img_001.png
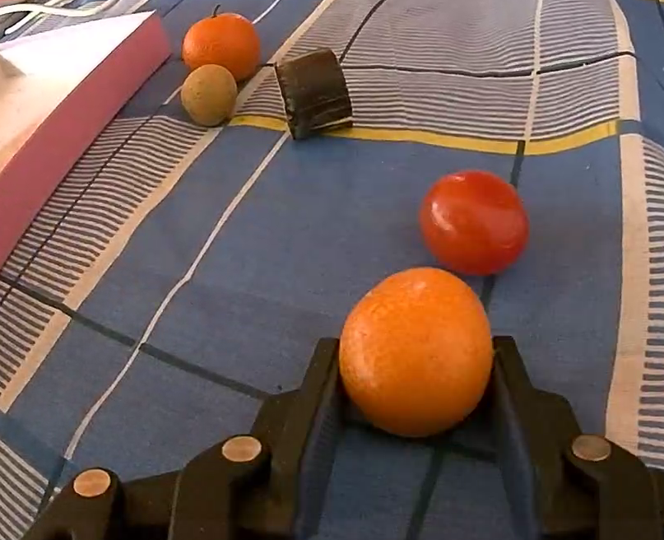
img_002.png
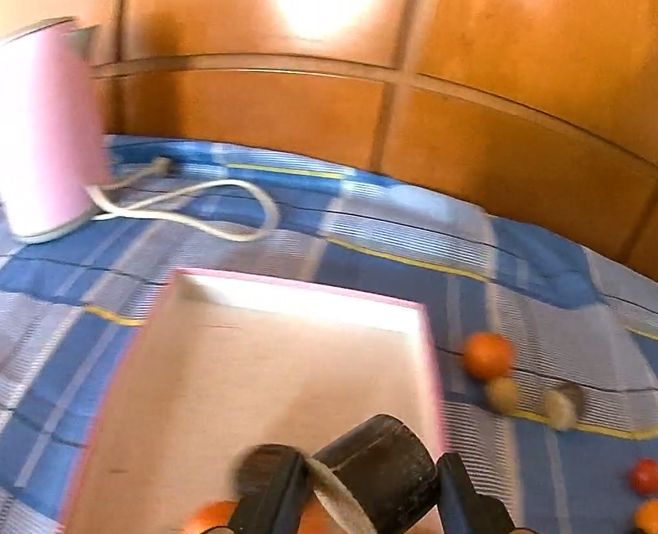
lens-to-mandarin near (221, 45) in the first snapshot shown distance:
21.4 cm
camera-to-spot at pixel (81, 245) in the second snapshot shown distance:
35.3 cm
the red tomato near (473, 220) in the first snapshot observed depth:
12.5 cm
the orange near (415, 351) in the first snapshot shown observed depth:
9.7 cm
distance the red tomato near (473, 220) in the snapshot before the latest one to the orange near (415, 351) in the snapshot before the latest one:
4.5 cm
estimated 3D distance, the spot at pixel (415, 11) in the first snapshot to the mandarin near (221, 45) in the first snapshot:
10.6 cm
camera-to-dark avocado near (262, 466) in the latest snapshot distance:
17.0 cm
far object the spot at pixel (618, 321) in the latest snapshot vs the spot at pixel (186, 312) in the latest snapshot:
the spot at pixel (618, 321) in the latest snapshot
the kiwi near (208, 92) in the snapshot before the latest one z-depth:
20.4 cm
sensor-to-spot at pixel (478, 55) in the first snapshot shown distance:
20.8 cm
